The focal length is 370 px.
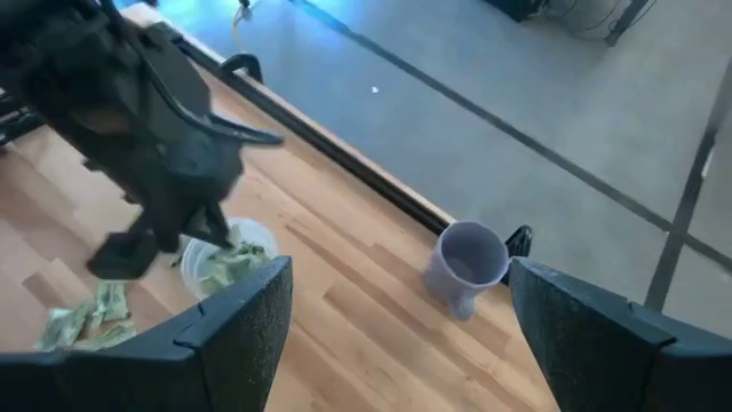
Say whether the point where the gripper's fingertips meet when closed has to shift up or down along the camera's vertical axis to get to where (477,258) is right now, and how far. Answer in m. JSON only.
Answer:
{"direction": "down", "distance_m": 0.049}

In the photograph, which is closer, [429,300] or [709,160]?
[429,300]

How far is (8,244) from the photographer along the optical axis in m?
0.476

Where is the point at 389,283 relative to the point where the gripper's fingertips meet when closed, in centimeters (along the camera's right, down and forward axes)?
(1.3, 8.8, 41.1)

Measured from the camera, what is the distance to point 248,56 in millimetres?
665

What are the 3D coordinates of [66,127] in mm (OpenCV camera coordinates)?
(-208, -54, 250)

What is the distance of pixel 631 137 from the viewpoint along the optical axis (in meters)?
2.031

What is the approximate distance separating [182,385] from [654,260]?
2.021m

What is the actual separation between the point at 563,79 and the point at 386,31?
1.107 m

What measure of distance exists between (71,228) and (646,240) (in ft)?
6.643

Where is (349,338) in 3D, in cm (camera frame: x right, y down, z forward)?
(-3.0, 16.7, 47.5)

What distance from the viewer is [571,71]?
7.504ft

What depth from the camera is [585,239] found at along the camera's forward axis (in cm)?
162.7

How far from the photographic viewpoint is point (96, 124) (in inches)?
9.09

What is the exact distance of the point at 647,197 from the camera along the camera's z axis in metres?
1.813

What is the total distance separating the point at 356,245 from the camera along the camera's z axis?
0.544 m

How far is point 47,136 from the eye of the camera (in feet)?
1.859

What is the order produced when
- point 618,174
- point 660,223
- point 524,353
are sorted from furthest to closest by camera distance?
point 618,174 → point 660,223 → point 524,353

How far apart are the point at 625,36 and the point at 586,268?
1978mm

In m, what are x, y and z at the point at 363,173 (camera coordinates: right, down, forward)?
(-0.015, -0.054, 0.601)

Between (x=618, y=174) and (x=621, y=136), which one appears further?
(x=621, y=136)

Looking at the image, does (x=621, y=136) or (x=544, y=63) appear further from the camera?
(x=544, y=63)

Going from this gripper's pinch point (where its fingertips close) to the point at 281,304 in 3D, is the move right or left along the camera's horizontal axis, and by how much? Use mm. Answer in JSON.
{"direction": "left", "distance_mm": 34}

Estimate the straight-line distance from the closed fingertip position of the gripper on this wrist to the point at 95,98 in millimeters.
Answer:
221

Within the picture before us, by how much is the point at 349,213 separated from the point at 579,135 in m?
1.864

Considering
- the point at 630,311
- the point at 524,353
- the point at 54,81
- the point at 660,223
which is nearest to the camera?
the point at 630,311

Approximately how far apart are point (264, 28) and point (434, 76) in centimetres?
100.3
